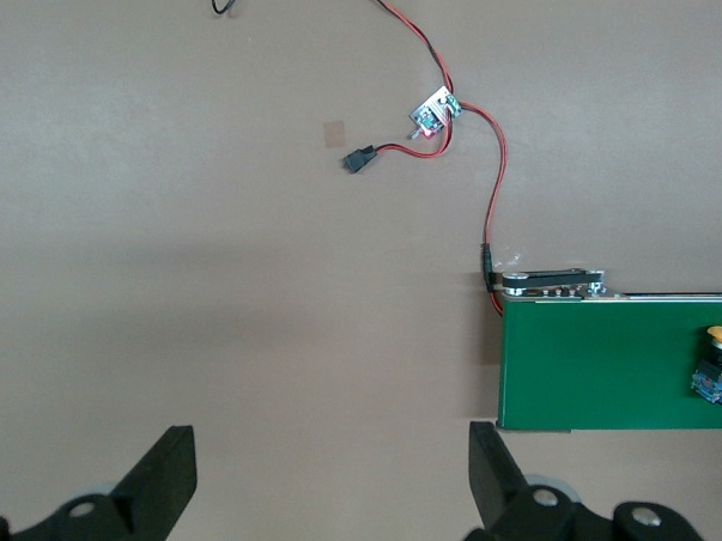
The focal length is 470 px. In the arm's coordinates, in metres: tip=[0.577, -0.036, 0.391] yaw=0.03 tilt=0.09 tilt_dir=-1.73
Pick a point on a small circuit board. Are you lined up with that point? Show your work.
Small circuit board: pixel (441, 107)
Spot straight below the gripper: (361, 252)
Offset right in the picture ≈ 0.094 m
Offset up in the picture ≈ 0.165 m
Picture right, in the arm's axes = (cos(yaw), sin(yaw)) = (cos(0.03), sin(0.03)) = (1.000, 0.030)
Picture up, in the arm's axes = (-sin(yaw), cos(yaw)) = (-0.030, 1.000)
Move = offset right * picture right + offset up * picture up = 0.094 * (1.000, 0.030) + 0.165 * (-0.030, 1.000) = (0.089, 0.168) m
New position = tip + move = (0.577, -0.036) + (0.089, 0.168) = (0.666, 0.132) m
Length of the move = sqrt(0.089^2 + 0.168^2) = 0.190 m
Lined up (within 0.02 m)? 0.190 >= 0.02, so no
